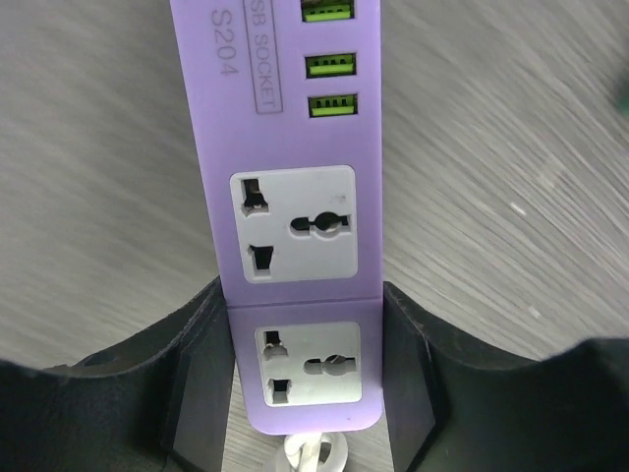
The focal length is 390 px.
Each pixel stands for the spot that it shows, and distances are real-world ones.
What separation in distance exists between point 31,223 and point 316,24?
0.124 meters

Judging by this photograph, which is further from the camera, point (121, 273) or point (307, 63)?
point (121, 273)

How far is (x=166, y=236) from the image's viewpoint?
0.480 ft

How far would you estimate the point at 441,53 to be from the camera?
0.423ft

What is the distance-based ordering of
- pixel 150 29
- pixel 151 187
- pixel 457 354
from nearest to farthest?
pixel 457 354, pixel 150 29, pixel 151 187

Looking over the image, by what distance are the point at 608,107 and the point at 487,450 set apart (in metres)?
0.143

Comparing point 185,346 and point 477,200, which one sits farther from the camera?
point 477,200

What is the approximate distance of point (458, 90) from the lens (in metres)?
0.135

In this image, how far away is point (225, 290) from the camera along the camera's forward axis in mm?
117

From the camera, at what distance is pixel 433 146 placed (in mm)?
142

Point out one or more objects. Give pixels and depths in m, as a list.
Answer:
- purple power strip (291, 225): 0.108 m
- bench (510, 177): 0.151 m

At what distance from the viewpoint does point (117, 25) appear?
4.57 inches

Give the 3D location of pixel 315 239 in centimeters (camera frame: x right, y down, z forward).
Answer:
(0.0, 0.0, 10.8)

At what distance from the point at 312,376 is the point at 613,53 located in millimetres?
154

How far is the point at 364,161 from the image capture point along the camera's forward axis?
0.100 m

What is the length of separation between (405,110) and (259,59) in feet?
0.210

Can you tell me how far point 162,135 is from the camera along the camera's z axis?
0.131 meters

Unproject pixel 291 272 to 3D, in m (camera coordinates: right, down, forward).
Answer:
(-0.007, 0.010, 0.112)
